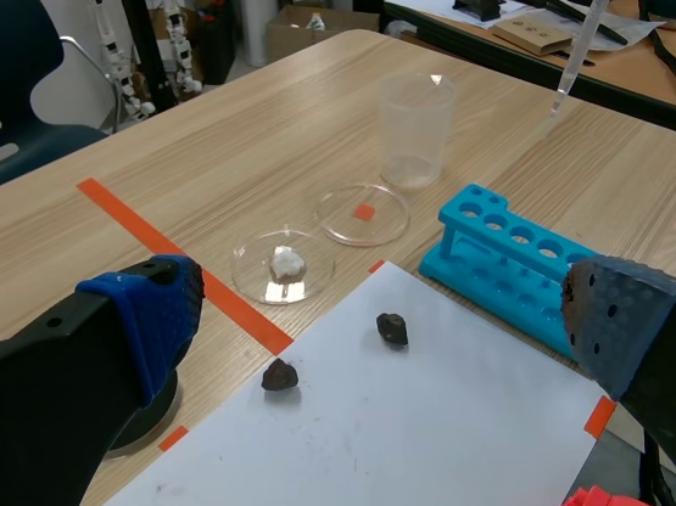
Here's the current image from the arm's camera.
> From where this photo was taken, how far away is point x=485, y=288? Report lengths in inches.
Roughly 15.3in.
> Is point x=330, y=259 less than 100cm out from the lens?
Yes.
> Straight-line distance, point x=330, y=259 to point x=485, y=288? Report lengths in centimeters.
Looks like 13.7cm.
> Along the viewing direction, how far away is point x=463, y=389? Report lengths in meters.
The depth is 0.342m.
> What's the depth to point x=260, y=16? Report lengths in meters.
2.238m, roughly.
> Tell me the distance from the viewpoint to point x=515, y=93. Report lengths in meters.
Maybe 0.669m.
